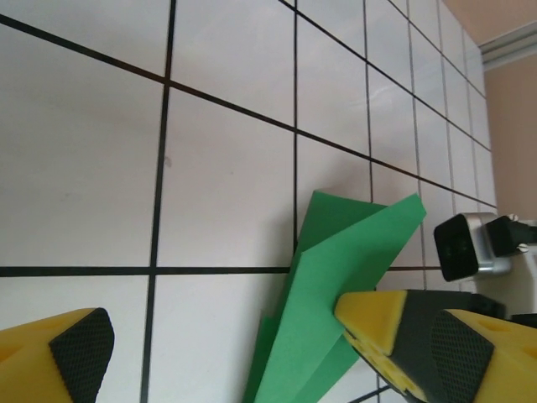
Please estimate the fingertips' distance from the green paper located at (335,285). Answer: The fingertips are 11.8 cm from the green paper located at (335,285).
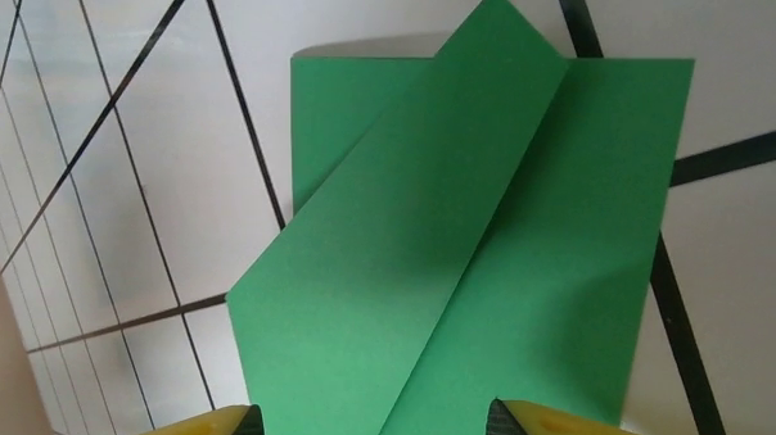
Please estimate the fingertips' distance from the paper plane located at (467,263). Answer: The fingertips are 3.6 cm from the paper plane located at (467,263).
